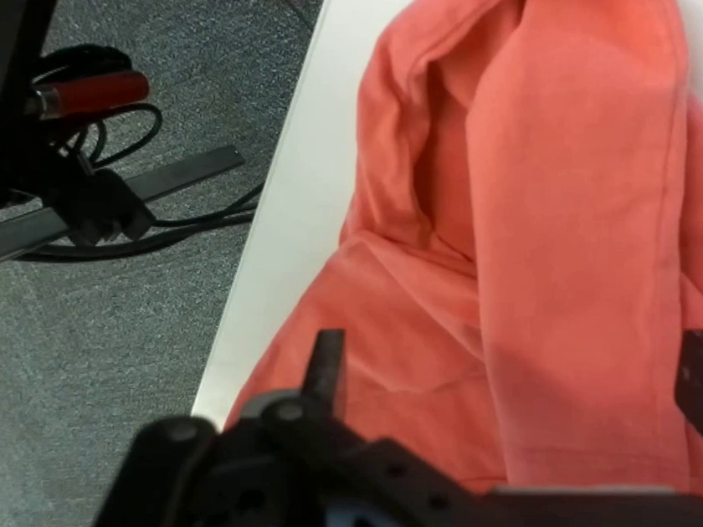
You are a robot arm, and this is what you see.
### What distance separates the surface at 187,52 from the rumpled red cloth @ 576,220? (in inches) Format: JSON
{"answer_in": 44.0}

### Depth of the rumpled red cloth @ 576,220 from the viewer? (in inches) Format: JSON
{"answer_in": 8.3}

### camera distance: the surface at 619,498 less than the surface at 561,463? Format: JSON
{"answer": true}

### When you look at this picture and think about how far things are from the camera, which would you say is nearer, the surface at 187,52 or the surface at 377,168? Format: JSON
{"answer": "surface at 377,168"}

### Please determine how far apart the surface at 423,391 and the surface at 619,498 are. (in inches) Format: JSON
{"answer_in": 7.8}

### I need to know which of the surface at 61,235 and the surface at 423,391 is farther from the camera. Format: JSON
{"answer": "surface at 61,235"}

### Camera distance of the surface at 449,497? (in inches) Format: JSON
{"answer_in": 3.4}

